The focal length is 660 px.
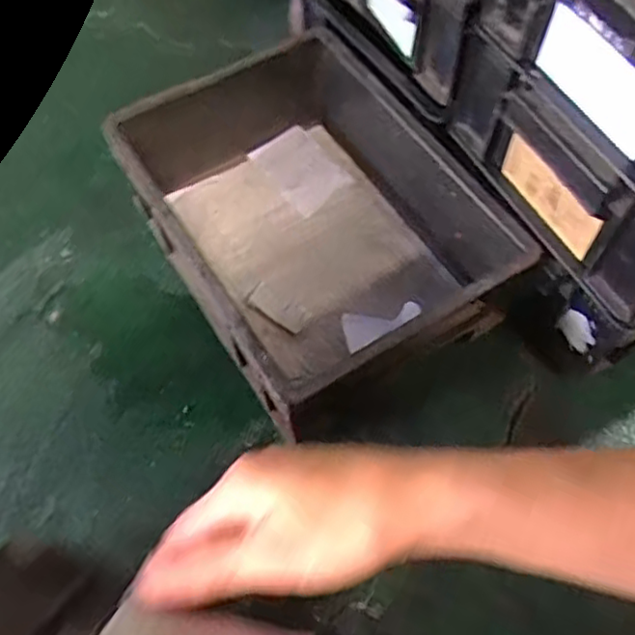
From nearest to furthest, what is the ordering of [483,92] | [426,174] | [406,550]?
[406,550] < [483,92] < [426,174]

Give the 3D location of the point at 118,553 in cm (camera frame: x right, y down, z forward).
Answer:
(-16.1, 19.0, 53.3)

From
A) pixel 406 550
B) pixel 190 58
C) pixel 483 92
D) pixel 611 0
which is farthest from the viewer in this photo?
pixel 190 58

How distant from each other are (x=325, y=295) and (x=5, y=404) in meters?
0.312

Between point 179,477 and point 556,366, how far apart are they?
14.24 inches

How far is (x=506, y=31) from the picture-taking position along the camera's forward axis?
0.490 m

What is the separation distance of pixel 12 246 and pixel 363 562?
0.572 m

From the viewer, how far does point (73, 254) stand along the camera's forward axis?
676 millimetres

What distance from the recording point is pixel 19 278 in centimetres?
66.5

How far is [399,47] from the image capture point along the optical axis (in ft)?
2.104

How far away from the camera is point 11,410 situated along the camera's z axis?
597mm

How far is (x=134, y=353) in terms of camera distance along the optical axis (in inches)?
24.39

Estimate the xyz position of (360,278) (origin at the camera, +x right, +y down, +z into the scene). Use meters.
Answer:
(0.042, -0.039, 0.651)

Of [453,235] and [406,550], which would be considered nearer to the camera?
[406,550]

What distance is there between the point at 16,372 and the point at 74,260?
0.129 meters

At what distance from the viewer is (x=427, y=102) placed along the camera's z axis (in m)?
0.609

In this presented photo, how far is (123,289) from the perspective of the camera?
2.141 ft

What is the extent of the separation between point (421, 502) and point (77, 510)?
395 millimetres

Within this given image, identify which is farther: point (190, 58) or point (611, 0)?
point (190, 58)

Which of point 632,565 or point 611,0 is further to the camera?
point 611,0

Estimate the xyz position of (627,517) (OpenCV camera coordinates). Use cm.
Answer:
(12.0, 7.7, 25.6)

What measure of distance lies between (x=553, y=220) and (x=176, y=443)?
1.209ft

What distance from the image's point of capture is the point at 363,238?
2.230ft
